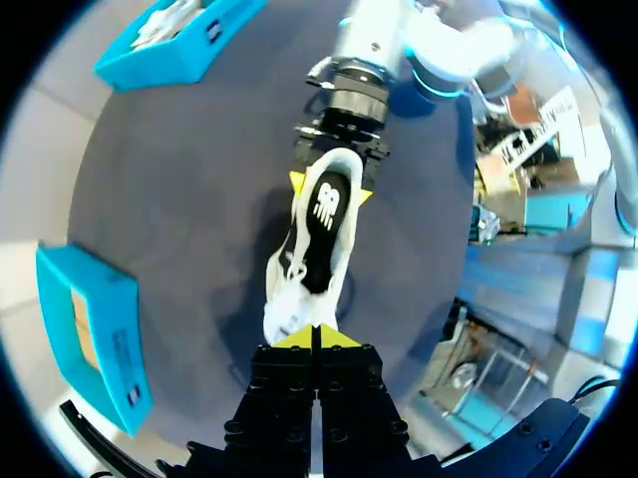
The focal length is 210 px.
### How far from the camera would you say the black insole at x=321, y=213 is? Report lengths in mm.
about 294 mm

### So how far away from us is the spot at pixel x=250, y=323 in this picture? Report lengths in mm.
about 327 mm

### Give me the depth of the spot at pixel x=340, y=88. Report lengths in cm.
about 18.4 cm

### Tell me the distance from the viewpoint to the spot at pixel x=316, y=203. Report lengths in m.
about 0.292 m

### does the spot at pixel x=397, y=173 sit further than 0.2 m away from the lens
yes

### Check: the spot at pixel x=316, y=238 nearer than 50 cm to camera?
yes

